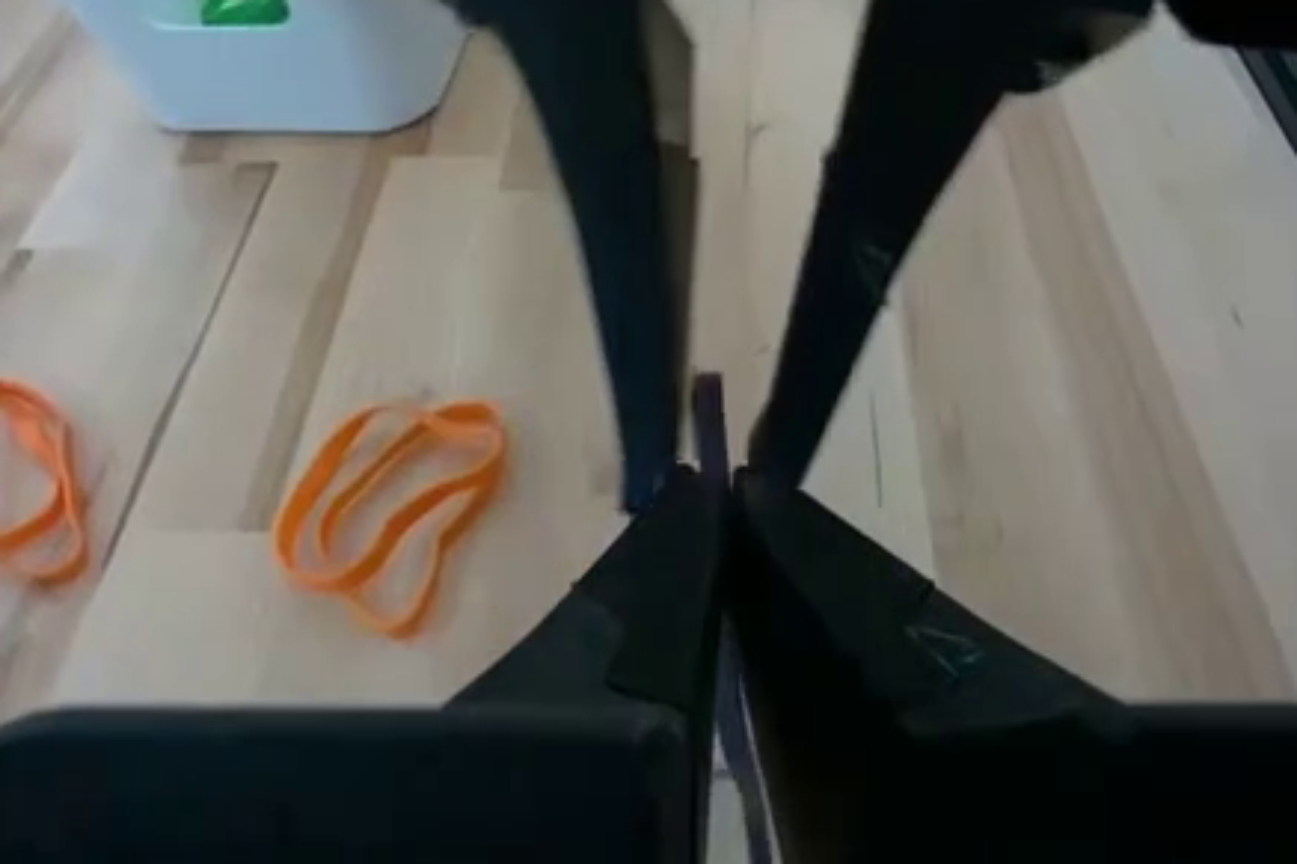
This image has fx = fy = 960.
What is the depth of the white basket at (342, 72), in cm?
33.6
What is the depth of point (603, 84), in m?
0.114
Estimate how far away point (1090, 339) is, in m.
0.283
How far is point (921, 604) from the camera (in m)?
0.072
